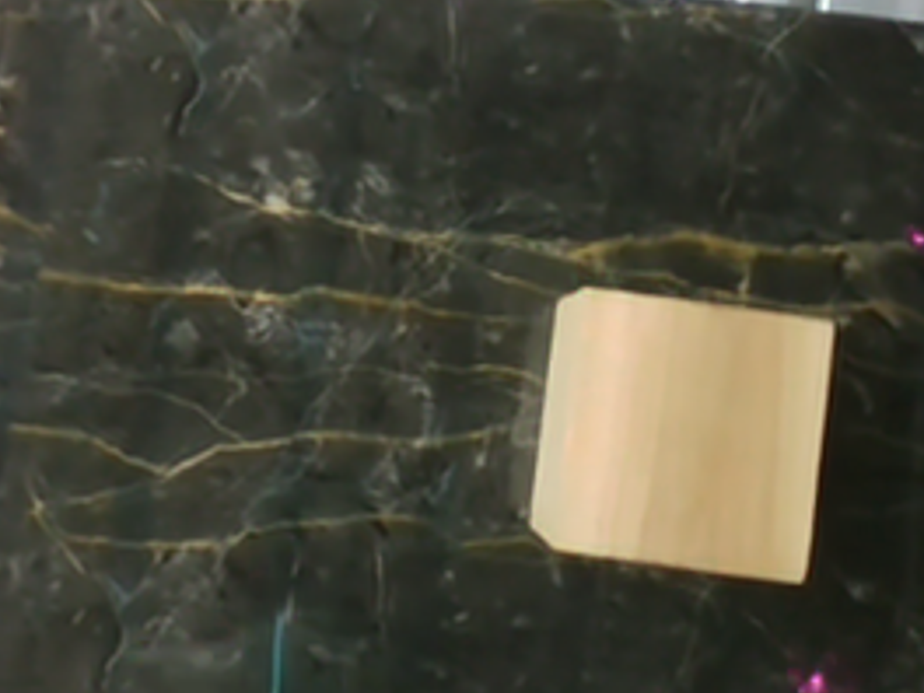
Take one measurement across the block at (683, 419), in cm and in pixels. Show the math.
True size: about 6.1 cm
Edges: (664, 565), (699, 301)
Apparent size = sqrt((699 - 664)^2 + (565 - 301)^2) = 266 px
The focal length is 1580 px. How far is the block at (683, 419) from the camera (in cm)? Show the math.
Depth = focal length * true size / apparent size = 1580 * 6.1 / 266 = 36.2 cm
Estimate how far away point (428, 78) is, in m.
0.425
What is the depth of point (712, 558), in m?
0.361
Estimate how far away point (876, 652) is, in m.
0.420
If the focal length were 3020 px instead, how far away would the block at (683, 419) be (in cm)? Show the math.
Depth = focal length * true size / apparent size = 3020 * 6.1 / 266 = 69.3 cm
